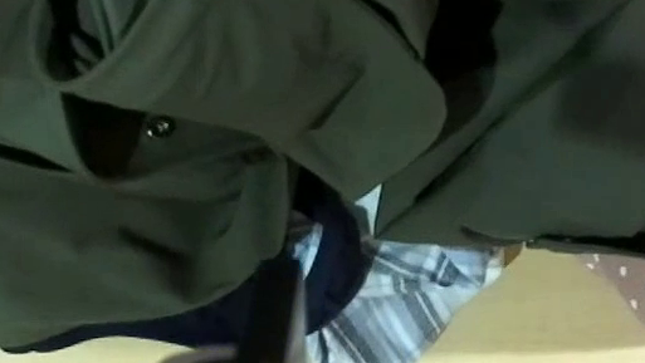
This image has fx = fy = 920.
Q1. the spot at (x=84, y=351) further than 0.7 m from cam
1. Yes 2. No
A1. 2

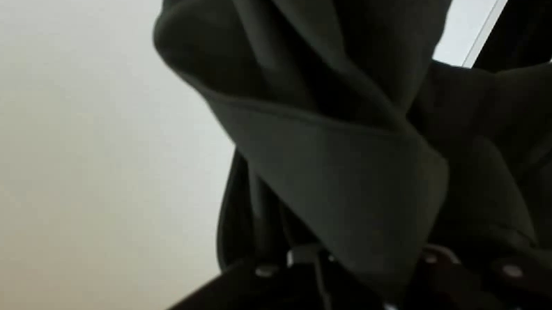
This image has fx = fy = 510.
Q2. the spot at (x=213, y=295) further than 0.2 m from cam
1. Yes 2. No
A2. 2

